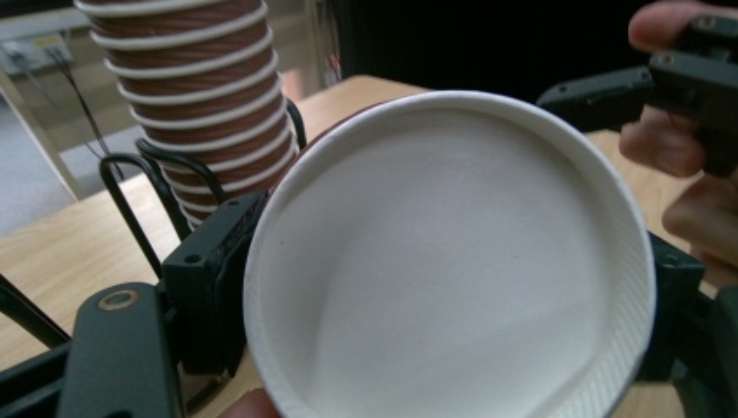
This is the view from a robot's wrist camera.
farther one between the spot at pixel <362, 213> and the spot at pixel <244, 128> = the spot at pixel <244, 128>
the spot at pixel <207, 180> depth (from camera) = 208 millimetres
measured distance the spot at pixel <362, 213> to the spot at pixel <110, 213> = 417 millimetres
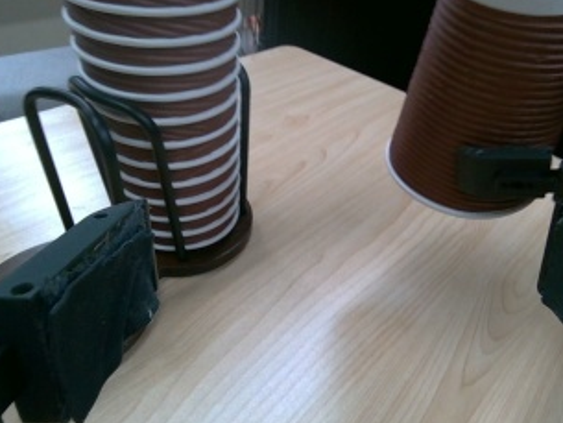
farther one between the spot at pixel <200, 91> and the spot at pixel <216, 320> = the spot at pixel <216, 320>
the spot at pixel <353, 143> depth (from camera) = 444 millimetres
measured distance the spot at pixel <353, 143> to the spot at pixel <407, 388> = 278 millimetres
